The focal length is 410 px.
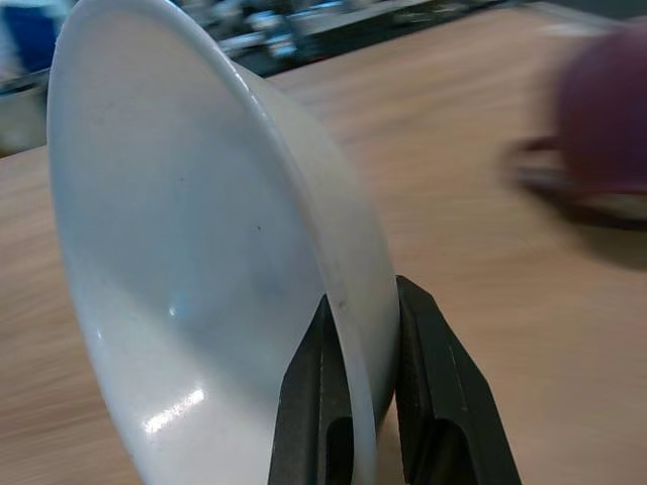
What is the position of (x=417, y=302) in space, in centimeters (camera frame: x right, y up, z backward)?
(1.9, -1.4, -8.5)

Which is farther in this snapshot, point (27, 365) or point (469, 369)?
point (27, 365)

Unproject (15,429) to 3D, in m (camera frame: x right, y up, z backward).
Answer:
(-0.146, -0.091, -0.193)

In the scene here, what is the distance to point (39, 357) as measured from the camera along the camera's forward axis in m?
0.228

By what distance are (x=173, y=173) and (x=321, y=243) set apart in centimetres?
10.3

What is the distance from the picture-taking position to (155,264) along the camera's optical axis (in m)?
0.160

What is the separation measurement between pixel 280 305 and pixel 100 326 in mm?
72

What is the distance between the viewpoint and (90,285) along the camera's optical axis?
155mm

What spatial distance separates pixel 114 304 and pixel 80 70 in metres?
0.088

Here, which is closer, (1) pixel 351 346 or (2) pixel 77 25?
(1) pixel 351 346

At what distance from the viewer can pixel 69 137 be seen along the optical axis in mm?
130

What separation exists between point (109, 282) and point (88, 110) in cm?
6.6

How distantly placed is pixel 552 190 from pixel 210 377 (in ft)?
0.672

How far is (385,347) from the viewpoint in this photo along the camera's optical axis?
0.073 m

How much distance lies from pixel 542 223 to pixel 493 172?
0.188 feet

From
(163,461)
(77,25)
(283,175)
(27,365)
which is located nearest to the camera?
(283,175)

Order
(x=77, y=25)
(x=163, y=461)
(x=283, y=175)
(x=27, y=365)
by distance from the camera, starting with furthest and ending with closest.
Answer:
(x=27, y=365) > (x=163, y=461) > (x=77, y=25) > (x=283, y=175)

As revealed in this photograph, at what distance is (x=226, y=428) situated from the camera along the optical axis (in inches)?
5.73

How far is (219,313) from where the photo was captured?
16.1 centimetres

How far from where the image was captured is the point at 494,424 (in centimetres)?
6.4

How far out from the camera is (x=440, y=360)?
0.072 metres

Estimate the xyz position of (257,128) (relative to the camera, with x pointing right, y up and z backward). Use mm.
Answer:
(-10, 16, -60)
